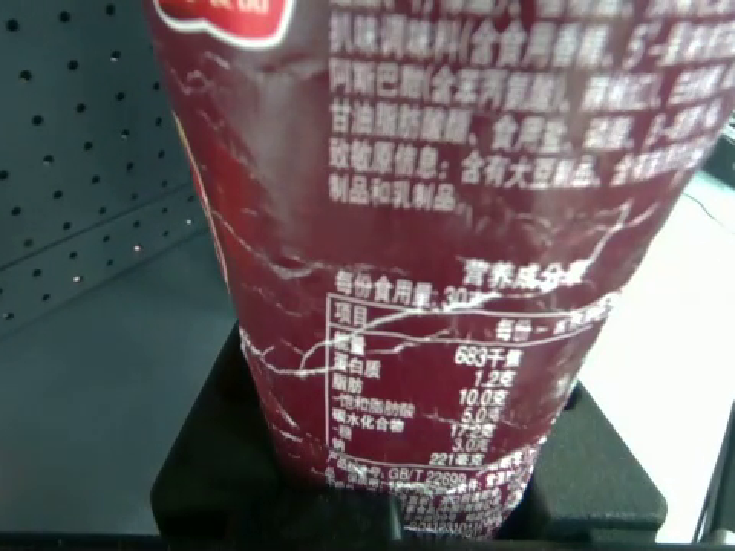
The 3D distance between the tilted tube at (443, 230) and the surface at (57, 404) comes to 294mm.
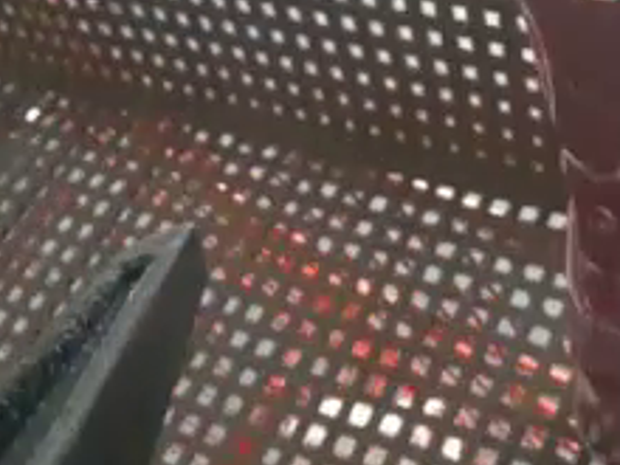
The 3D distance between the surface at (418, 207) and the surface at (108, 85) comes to 132mm.
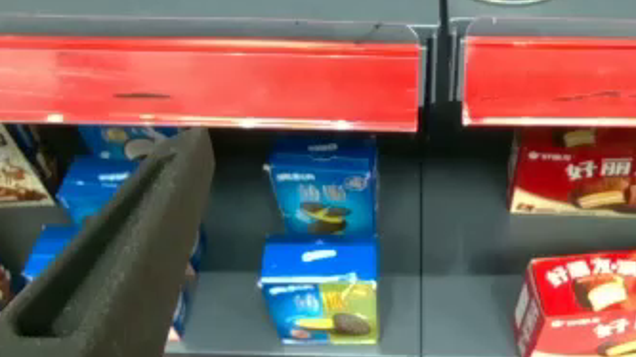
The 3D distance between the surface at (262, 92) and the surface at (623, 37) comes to 175mm.
